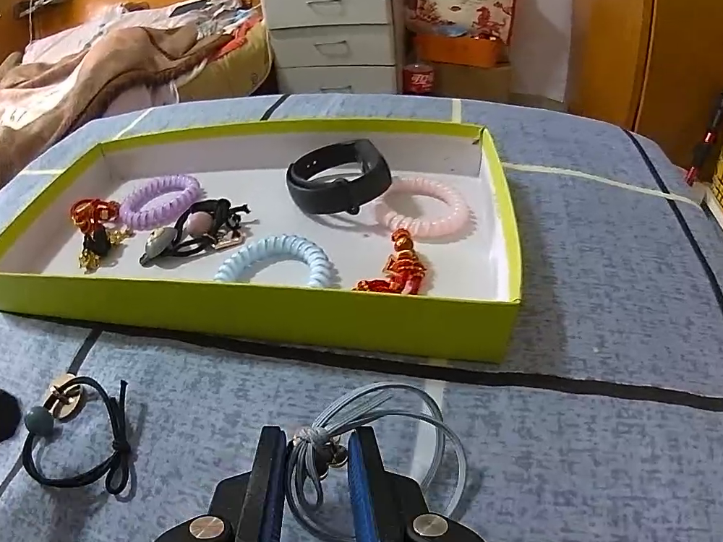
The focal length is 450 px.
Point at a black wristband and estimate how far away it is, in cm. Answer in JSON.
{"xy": [338, 195], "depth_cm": 21.0}
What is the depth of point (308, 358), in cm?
17.1
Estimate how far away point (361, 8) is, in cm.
100.2
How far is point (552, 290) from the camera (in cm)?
17.8
